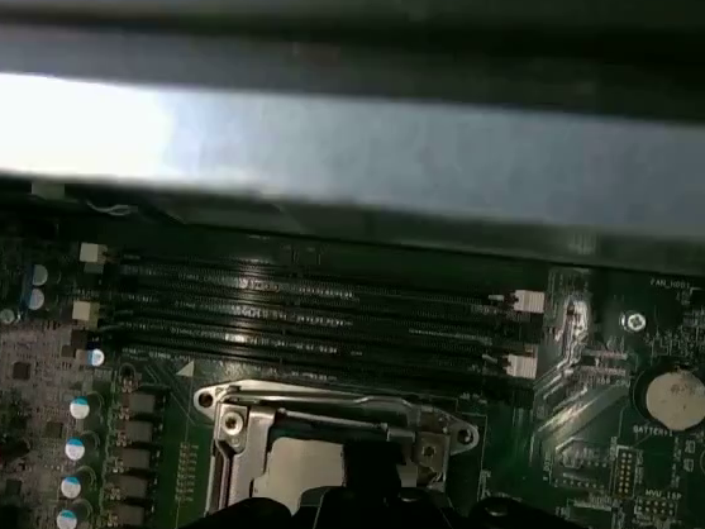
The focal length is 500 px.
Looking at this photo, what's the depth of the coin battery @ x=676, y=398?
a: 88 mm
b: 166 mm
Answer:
b
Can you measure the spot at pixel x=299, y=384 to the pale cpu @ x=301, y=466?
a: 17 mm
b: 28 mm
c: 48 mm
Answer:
b
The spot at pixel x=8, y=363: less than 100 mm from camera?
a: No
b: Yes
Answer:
a
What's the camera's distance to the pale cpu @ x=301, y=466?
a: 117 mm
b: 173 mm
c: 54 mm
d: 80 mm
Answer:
b
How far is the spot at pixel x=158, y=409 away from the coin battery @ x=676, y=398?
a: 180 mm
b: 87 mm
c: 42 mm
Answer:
a
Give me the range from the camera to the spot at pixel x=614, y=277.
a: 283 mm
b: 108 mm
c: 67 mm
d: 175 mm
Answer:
d
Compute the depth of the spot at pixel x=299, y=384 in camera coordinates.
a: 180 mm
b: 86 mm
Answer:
a
